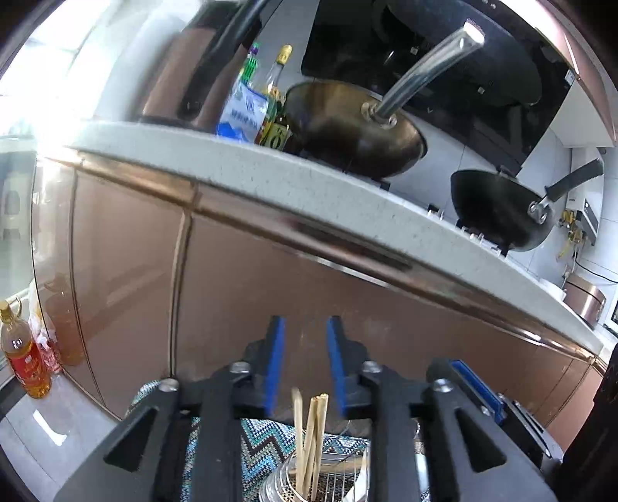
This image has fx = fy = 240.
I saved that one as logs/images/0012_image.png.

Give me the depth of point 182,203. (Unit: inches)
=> roughly 8.8 inches
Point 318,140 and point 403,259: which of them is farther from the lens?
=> point 318,140
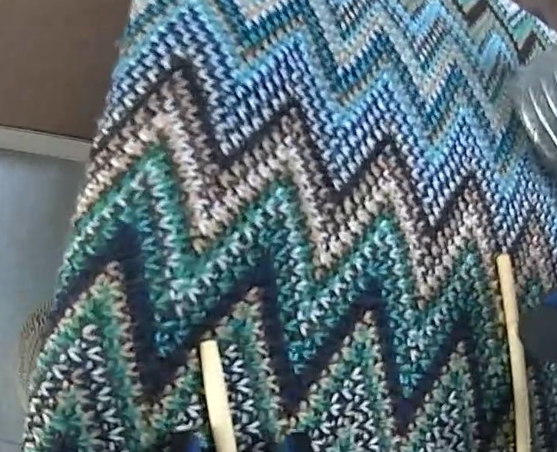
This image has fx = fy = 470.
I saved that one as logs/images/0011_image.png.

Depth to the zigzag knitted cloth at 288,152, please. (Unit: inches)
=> roughly 6.1 inches
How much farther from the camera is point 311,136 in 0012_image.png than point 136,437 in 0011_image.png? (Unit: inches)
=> 12.4 inches
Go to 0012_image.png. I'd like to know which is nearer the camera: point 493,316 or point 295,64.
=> point 493,316
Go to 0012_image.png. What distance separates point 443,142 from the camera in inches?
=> roughly 26.6 inches
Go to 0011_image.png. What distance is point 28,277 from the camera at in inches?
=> roughly 21.5 inches
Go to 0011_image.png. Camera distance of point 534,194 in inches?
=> roughly 8.2 inches
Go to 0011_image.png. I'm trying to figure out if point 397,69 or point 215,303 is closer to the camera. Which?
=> point 215,303
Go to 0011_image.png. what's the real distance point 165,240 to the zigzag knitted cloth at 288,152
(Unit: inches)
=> roughly 2.1 inches
